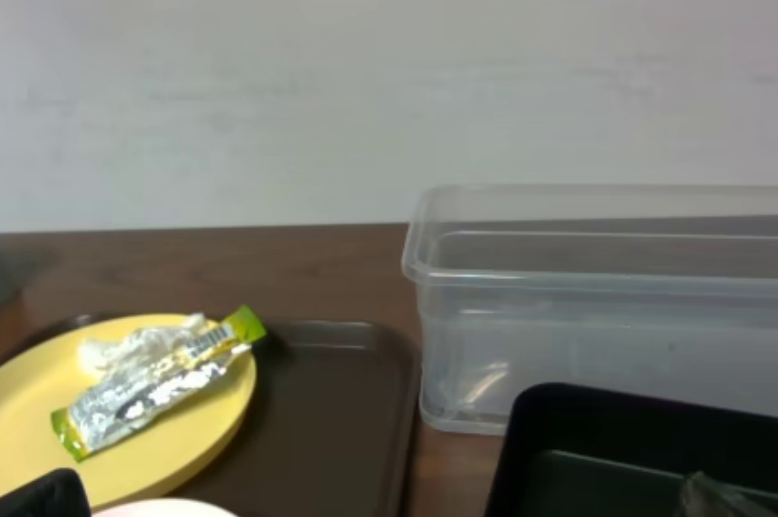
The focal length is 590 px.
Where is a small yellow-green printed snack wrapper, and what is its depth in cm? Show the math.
Position in the image: (144, 386)
Edge pixels: (60, 442), (252, 314)
Size in the image = sqrt((252 - 60)^2 + (442 - 314)^2) = 231 px
True size ≈ 13.4 cm
Depth = focal length * true size / size in the image = 590 * 13.4 / 231 = 34.2 cm
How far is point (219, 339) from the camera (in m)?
0.37
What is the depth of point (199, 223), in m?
0.63
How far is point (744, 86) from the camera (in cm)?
50.7
